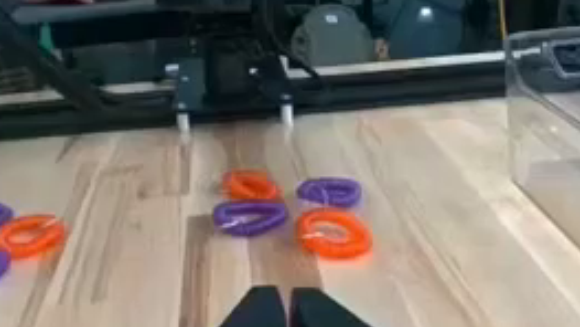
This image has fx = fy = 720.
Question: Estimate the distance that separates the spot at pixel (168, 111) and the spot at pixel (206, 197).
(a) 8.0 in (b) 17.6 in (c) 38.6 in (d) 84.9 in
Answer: (a)

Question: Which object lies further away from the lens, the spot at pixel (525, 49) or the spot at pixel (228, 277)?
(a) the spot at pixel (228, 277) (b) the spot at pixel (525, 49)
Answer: (b)

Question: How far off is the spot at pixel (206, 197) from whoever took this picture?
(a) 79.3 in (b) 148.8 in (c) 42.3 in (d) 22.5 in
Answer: (d)

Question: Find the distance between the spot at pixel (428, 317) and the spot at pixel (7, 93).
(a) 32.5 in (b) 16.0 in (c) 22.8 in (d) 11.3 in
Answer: (c)

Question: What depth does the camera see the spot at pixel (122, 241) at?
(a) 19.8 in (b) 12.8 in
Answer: (a)

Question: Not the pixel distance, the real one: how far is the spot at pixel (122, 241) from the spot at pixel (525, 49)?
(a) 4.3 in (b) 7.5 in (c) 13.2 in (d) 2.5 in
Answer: (c)

